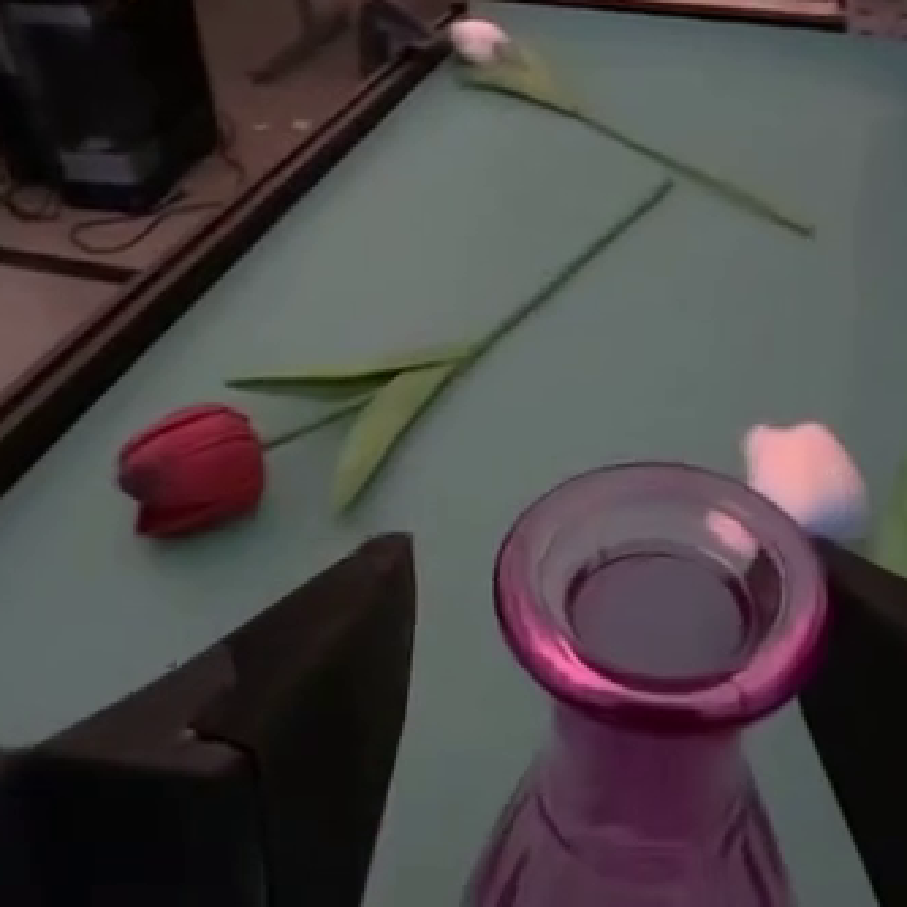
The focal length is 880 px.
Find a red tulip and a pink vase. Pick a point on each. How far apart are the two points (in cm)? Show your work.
Red tulip: at (194, 457), depth ≈ 27.3 cm
Pink vase: at (661, 617), depth ≈ 9.2 cm
Offset across the image ≈ 11.9 cm
Depth offset = 27.3 - 9.2 = 18.1 cm
Total distance = √(offset across the image² + depth offset²) = √(11.9² + 18.1²) = 21.7 cm
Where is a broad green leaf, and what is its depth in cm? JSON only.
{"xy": [400, 403], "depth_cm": 32.8}
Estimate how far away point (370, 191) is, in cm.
47.5
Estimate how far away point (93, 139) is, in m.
2.312
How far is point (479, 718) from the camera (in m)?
0.237
